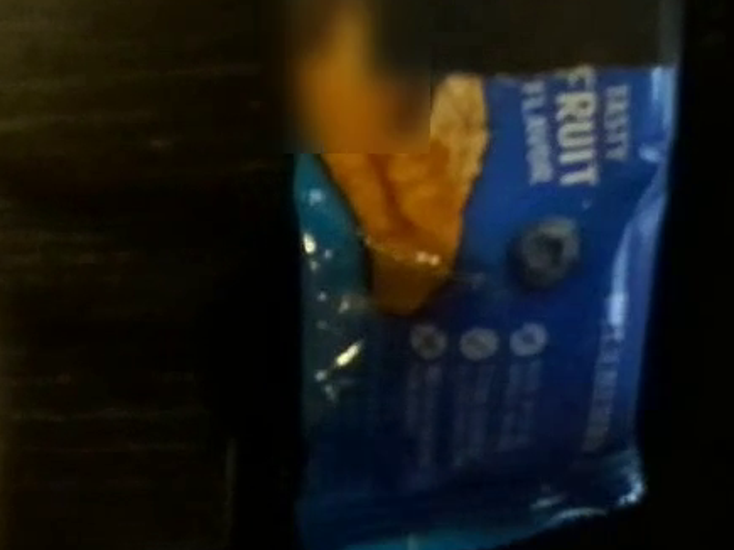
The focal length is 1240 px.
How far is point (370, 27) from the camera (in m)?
0.134
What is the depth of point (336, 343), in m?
0.150
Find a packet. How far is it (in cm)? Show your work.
Location: (480, 179)
Endpoints: (298, 153), (671, 146)
Size in pixels = √((671 - 298)² + (153 - 146)²) = 373 px
Real size ≈ 4.2 cm
Distance = focal length · real size / size in pixels = 1240 · 4.2 / 373 = 14.0 cm
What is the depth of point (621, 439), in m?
0.159
